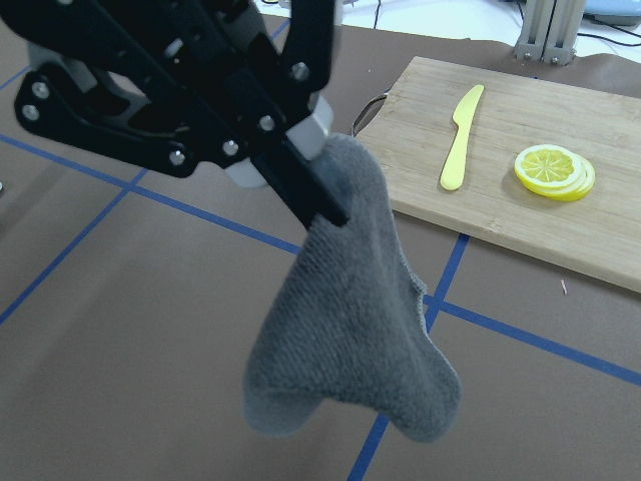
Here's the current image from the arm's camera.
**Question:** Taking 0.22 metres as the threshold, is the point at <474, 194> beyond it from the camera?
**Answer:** Yes

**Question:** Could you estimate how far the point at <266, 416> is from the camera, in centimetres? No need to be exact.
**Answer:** 18 centimetres

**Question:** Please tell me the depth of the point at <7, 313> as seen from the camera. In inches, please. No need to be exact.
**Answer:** 19 inches

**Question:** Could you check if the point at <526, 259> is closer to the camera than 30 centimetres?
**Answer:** No

